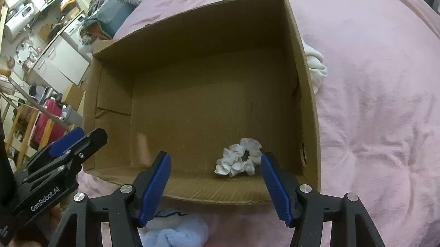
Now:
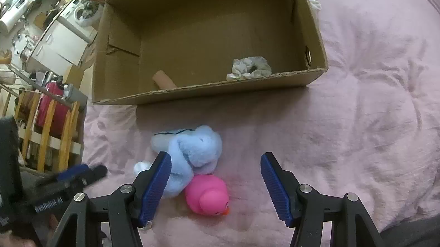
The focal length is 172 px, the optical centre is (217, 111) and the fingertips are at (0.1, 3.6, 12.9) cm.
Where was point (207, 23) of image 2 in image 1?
[201, 90]
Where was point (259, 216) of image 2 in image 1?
out of view
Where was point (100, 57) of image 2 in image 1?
[88, 121]
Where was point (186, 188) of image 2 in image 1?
out of view
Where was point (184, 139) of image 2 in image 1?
[171, 235]
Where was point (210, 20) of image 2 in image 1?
[204, 87]
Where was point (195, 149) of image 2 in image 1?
[182, 246]
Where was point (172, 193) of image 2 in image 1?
out of view
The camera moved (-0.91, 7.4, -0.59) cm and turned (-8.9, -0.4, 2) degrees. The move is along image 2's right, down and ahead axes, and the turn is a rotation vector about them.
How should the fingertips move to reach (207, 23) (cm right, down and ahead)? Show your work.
In image 1: (201, 90)
Lens distortion: too large to triangulate
Depth by eye ≈ 24.9 cm
Right of the camera ≈ -1.5 cm
Down from the camera ≈ -14.1 cm
Offset = (right, down, depth) - fingertips = (-1.5, -14.1, 24.9) - (0.1, 3.6, 12.9) = (-1.6, -17.7, 12.0) cm
Would the fingertips close on that exact spot? no
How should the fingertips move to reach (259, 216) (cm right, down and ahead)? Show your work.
In image 1: out of view, so can't triangulate
Depth by eye ≈ 14.1 cm
Right of the camera ≈ 4.1 cm
Down from the camera ≈ 10.2 cm
Offset = (right, down, depth) - fingertips = (4.1, 10.2, 14.1) - (0.1, 3.6, 12.9) = (4.0, 6.6, 1.2) cm
Would the fingertips close on that exact spot? no
